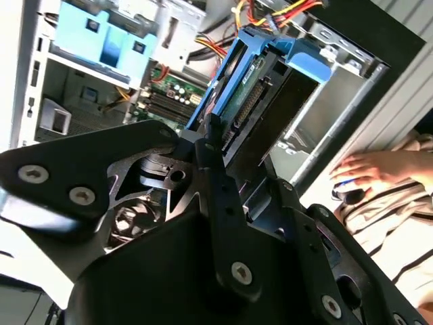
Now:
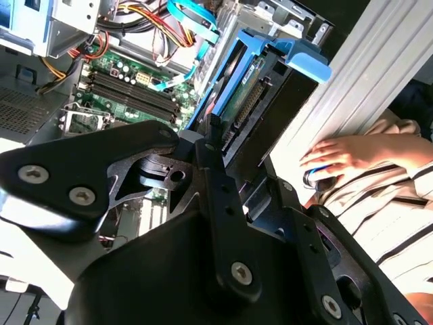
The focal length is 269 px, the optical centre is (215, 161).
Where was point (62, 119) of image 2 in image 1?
hidden
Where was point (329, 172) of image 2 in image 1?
[357, 184]
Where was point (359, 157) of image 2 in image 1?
[386, 171]
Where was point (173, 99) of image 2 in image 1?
hidden
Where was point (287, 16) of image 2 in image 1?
[347, 56]
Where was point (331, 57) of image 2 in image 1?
[384, 92]
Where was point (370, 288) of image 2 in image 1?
on the gripper
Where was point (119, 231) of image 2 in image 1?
hidden
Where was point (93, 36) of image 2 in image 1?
[157, 63]
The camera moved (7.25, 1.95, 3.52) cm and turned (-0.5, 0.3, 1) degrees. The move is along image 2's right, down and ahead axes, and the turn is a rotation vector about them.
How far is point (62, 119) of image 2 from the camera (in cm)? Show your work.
In image 1: hidden, so can't triangulate
Depth ≈ 39.5 cm
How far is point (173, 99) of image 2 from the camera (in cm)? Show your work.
In image 1: hidden, so can't triangulate
Depth ≈ 41.7 cm
